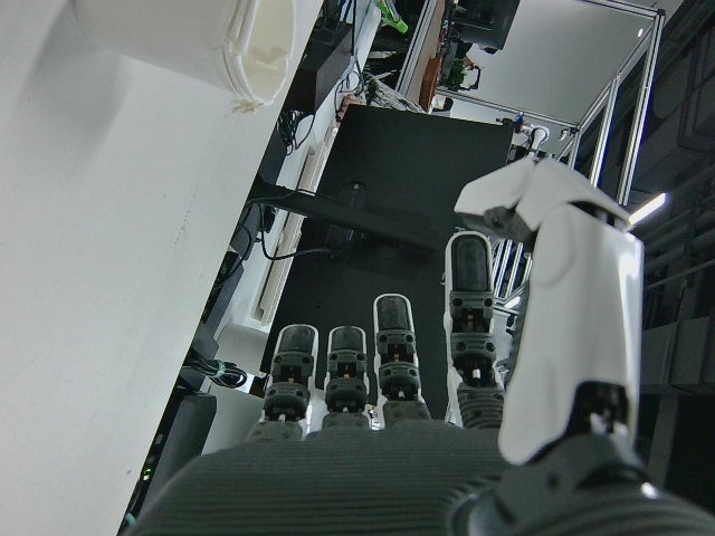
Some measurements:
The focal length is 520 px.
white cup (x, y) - (189, 44)
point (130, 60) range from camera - 376 mm
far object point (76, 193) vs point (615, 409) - point (76, 193)
